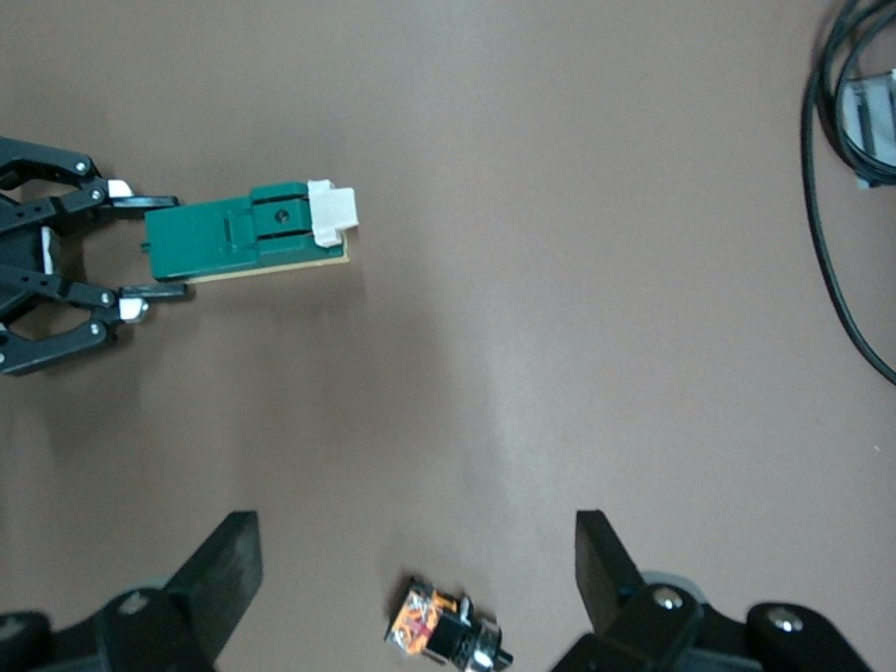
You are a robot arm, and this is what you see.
1. In this picture, how far from the camera is the small black-and-orange push button at <445, 636>?
32.6 cm
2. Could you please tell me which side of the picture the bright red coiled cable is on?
The cable is black, on the right.
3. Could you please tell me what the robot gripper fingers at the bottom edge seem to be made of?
They seem to be made of hard black plastic or metal, with metal screws.
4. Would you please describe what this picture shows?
A black gripper on the left holds a green and white block-like part over a plain greyish-brown surface, with a small black-and-orange component near the bottom between two dark gripper fingers and a coiled dark cable at the upper right.
5. What is the lateral distance, with direction, from the gripper tips to the small black-and-orange push button at <445, 636>?
0.9 cm to the right
